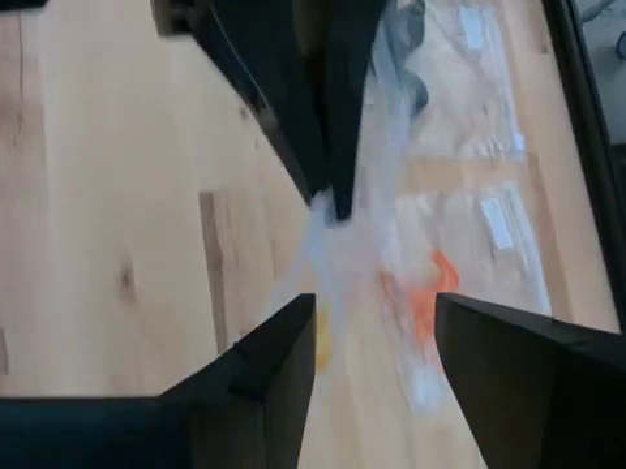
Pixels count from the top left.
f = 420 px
point column 270, row 374 depth value: 65 millimetres
measured depth of point column 202, row 56: 313 millimetres
point column 210, row 262 observed depth: 289 millimetres
